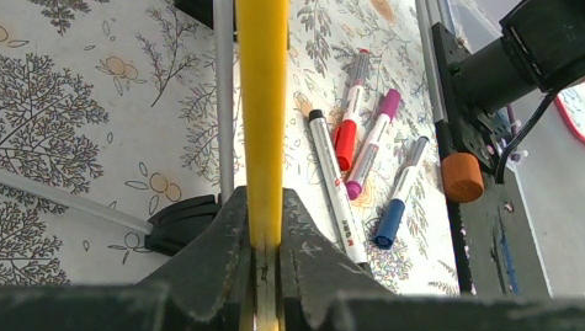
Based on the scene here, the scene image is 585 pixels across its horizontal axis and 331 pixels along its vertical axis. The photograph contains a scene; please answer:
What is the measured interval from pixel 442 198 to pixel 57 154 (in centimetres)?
30.4

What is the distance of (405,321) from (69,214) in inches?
7.25

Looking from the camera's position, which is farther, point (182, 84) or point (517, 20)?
point (517, 20)

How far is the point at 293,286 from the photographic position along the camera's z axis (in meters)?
0.081

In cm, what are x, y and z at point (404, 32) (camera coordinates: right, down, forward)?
(11.6, -13.8, 54.4)

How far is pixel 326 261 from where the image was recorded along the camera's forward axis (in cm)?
9.2

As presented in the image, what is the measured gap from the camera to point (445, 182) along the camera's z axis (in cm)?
42.9

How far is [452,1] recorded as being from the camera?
0.726 metres

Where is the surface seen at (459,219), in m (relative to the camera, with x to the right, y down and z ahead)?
(0.131, 0.042, 0.423)

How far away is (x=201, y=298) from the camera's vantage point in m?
0.074

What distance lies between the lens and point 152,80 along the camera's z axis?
10.07 inches

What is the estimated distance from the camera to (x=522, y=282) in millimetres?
445

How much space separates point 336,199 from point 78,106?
0.154m

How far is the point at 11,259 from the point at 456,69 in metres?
0.471

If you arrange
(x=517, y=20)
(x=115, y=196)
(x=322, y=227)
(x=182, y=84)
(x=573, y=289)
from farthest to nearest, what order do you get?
1. (x=573, y=289)
2. (x=517, y=20)
3. (x=322, y=227)
4. (x=182, y=84)
5. (x=115, y=196)

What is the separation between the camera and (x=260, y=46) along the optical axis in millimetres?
60

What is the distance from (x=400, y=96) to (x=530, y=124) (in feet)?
0.479

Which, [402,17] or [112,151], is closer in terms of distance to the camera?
[112,151]

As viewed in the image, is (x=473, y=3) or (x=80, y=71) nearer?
(x=80, y=71)

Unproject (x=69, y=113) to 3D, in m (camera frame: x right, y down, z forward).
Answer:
(-0.092, -0.021, 0.214)

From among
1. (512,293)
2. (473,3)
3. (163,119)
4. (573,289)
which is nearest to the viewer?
(163,119)

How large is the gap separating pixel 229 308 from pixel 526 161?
610 mm

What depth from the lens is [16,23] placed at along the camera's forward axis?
0.215 metres
